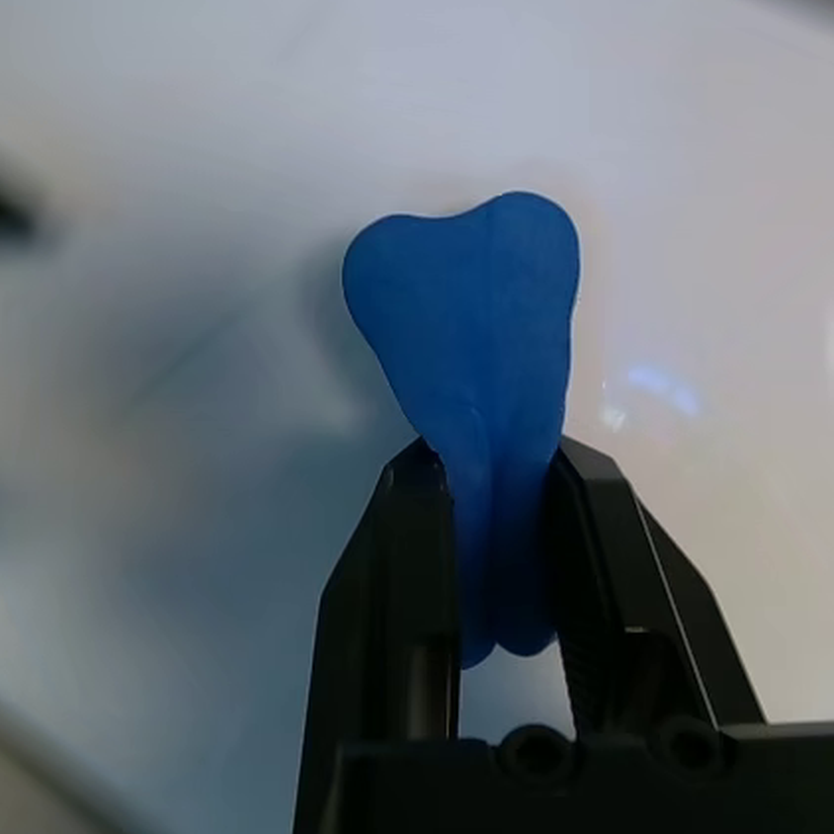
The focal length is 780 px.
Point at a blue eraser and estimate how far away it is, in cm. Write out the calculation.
Position in the image: (459, 299)
Opposite edges: (451, 218), (535, 651)
Size in pixels = sqrt((535 - 451)^2 + (651 - 218)^2) = 441 px
True size ≈ 7.1 cm
Depth = focal length * true size / size in pixels = 780 * 7.1 / 441 = 12.6 cm
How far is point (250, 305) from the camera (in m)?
0.17
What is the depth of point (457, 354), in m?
0.12
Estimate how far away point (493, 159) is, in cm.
15.8
